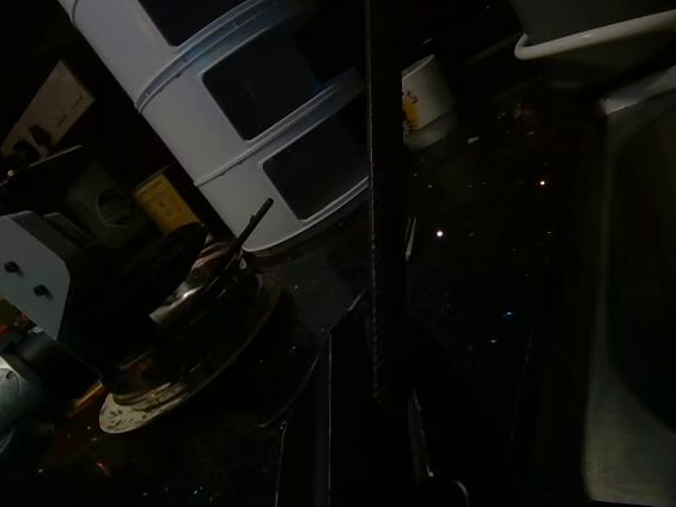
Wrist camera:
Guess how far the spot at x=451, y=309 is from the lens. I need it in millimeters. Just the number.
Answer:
267
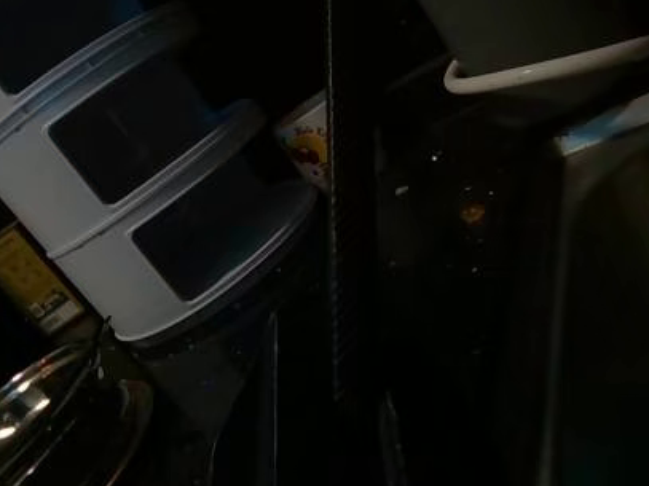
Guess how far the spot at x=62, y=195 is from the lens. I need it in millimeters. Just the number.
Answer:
493
